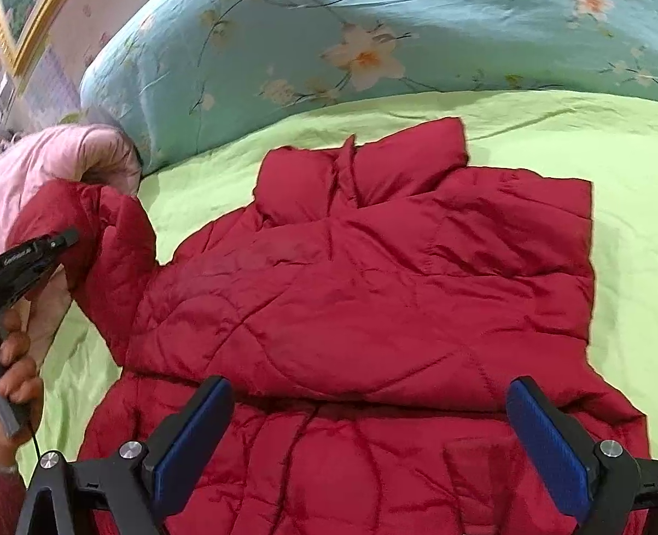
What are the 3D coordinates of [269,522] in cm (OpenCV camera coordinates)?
(-4.2, 15.5, 16.1)

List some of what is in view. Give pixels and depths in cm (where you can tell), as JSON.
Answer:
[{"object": "turquoise floral duvet", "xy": [444, 16], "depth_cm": 31.4}, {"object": "red quilted jacket", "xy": [362, 300], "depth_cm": 22.2}, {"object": "sleeve", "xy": [111, 256], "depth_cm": 30.9}, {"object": "pink quilt", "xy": [7, 191]}]

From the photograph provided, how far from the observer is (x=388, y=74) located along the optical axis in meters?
0.411

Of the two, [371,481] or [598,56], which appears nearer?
[371,481]

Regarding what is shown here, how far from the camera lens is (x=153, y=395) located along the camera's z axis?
266 mm

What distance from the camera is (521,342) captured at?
0.550 ft

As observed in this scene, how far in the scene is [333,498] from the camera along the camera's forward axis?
0.526 feet

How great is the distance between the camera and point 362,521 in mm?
143

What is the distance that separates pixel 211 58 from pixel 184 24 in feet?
0.280

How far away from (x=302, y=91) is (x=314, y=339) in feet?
1.366

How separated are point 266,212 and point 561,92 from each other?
0.415m

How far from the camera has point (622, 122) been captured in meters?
0.273

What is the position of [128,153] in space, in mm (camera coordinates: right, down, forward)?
(-467, -260, 644)

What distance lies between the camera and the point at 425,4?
12.33 inches

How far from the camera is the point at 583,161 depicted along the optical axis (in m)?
0.279

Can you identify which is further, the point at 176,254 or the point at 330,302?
the point at 176,254

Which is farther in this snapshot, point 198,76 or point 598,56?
point 198,76
